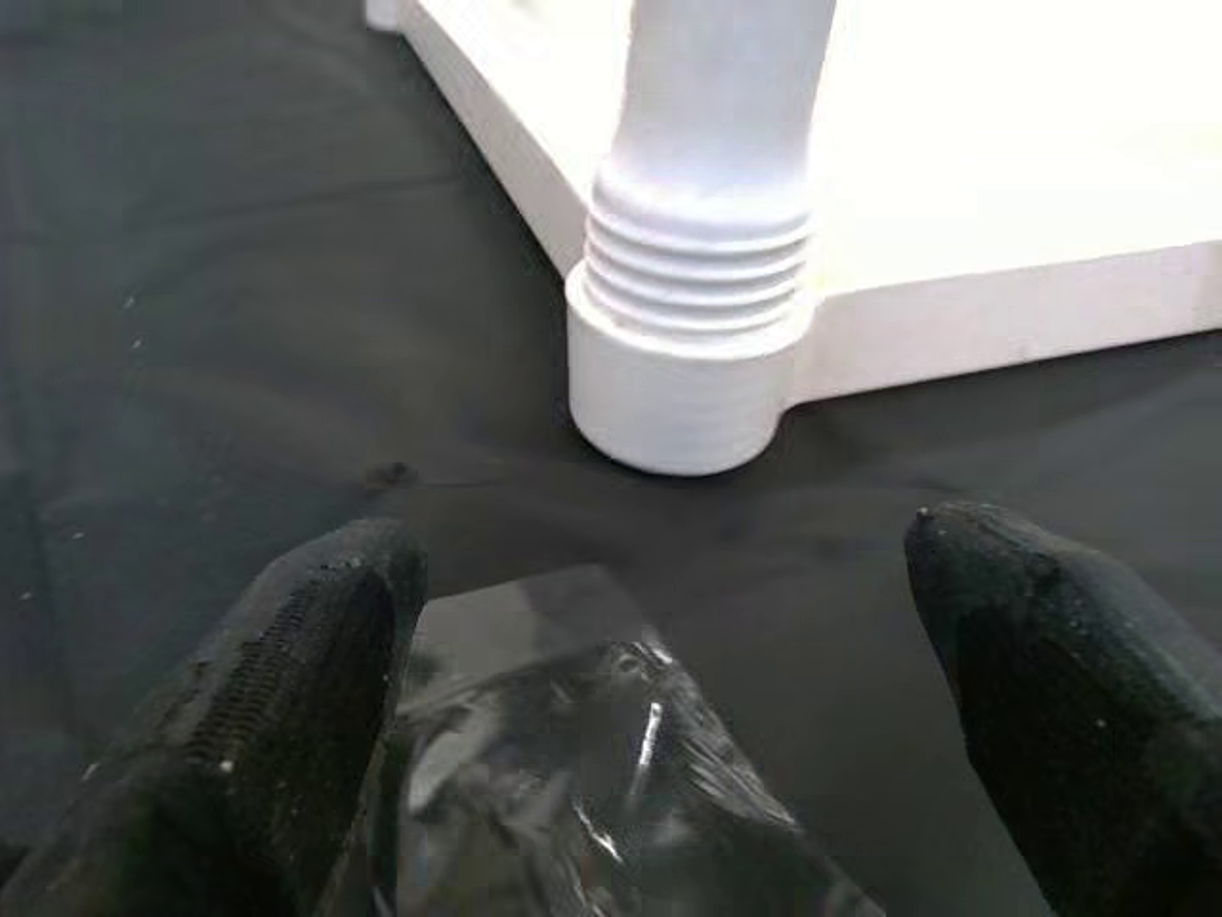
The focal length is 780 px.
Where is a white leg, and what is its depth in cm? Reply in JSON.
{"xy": [690, 316], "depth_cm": 15.7}
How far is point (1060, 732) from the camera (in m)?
0.068
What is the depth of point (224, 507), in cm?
16.9
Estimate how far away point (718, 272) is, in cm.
15.1
